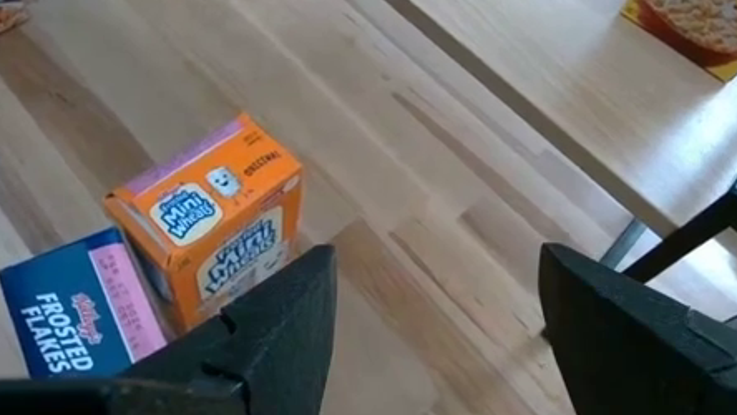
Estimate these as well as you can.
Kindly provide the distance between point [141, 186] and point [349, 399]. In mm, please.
approximately 172 millimeters
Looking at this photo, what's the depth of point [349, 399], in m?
approximately 0.315 meters
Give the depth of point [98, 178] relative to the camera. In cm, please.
approximately 35.6 centimeters
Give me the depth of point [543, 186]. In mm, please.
approximately 417 millimeters
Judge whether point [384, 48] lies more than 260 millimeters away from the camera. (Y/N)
Y
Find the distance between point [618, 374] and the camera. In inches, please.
approximately 3.0 inches
